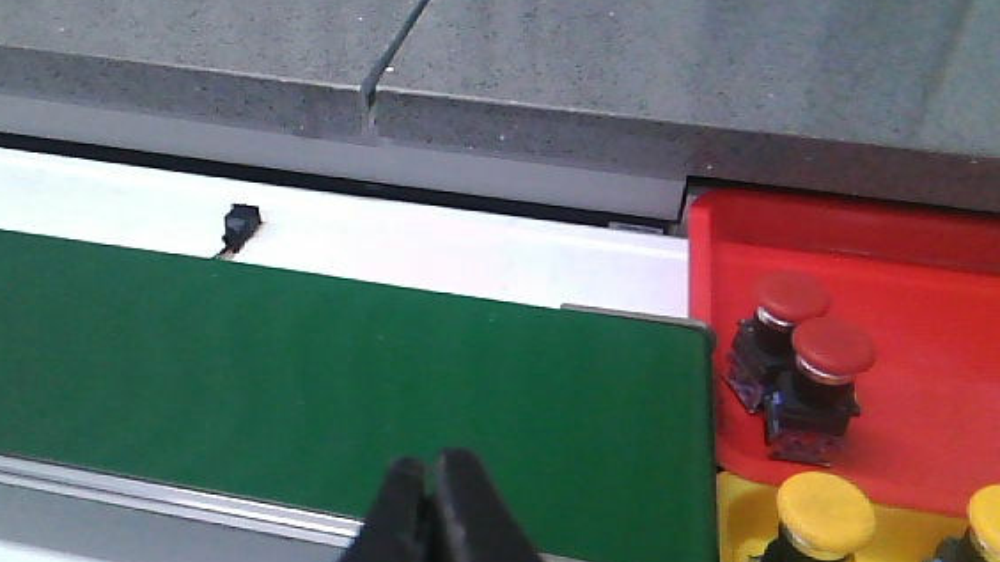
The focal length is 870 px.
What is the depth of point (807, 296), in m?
0.449
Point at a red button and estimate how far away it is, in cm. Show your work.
Position in the image: (793, 296)
Opposite edges: (757, 297), (828, 297)
Apparent span = 828 - 757 = 71 px
True span ~ 3.5 cm
Distance from the camera = focal length * true span / apparent span = 870 * 3.5 / 71 = 42.9 cm
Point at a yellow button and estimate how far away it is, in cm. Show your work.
Position in the image: (825, 509)
Opposite edges: (779, 515), (873, 515)
Apparent span = 873 - 779 = 94 px
True span ~ 3.6 cm
Distance from the camera = focal length * true span / apparent span = 870 * 3.6 / 94 = 33.3 cm
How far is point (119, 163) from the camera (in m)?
0.706
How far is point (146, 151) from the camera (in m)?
0.697
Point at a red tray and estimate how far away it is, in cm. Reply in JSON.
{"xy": [912, 277], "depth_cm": 58.0}
